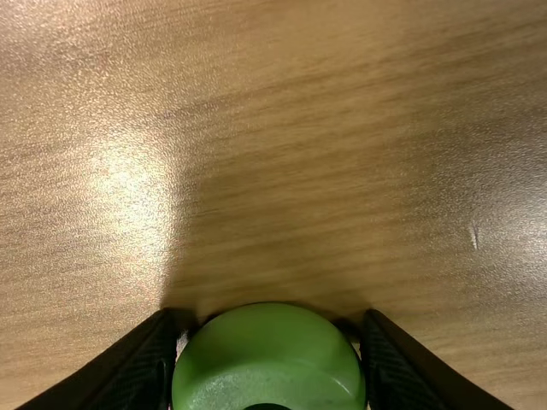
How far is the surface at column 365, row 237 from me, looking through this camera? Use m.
about 0.084 meters
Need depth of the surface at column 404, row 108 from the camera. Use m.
about 0.071 meters
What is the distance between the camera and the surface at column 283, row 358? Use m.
about 0.075 meters
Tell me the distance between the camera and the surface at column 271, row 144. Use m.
about 0.075 meters
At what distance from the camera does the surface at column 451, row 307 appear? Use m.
about 0.092 meters
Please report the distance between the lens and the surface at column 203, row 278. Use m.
about 0.089 meters
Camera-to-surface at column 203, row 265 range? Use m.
about 0.088 meters
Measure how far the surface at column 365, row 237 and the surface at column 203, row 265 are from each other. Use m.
about 0.042 meters
